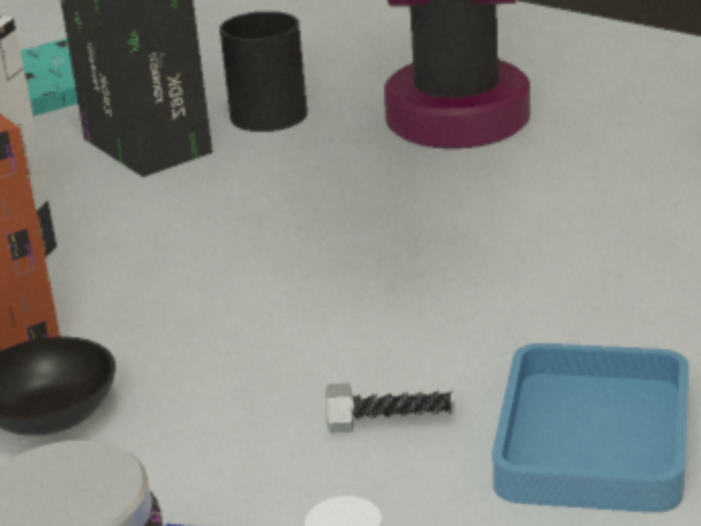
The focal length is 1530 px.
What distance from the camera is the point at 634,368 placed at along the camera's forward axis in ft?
3.001

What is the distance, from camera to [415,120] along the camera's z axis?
121.8cm

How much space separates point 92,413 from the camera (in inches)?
35.97

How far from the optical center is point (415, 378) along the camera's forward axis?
94.2cm

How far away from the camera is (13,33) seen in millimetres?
1038

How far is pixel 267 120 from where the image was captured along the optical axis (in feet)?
4.162

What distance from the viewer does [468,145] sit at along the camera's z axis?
1215 millimetres

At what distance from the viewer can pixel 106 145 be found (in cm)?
124.9
